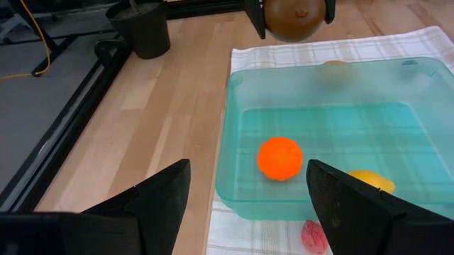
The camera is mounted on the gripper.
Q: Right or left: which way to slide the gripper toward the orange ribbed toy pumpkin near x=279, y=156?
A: right
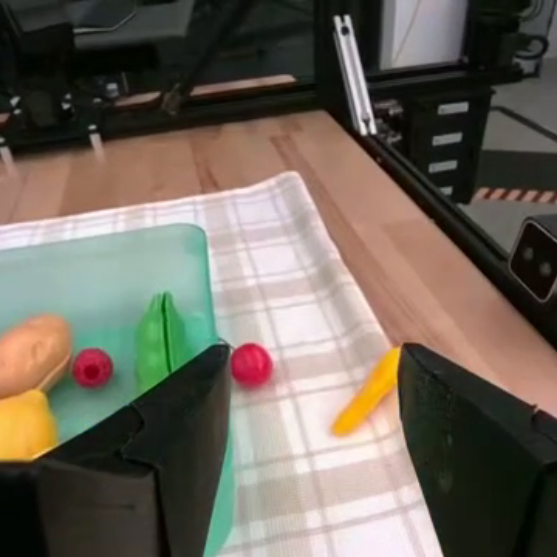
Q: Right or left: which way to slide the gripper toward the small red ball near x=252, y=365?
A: left
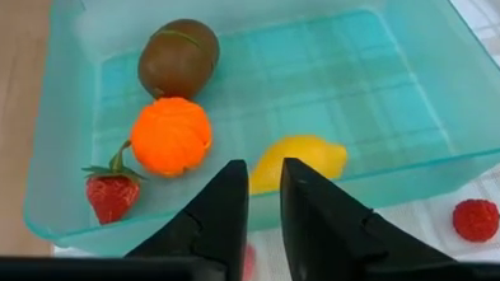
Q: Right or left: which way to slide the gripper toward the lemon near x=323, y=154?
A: right
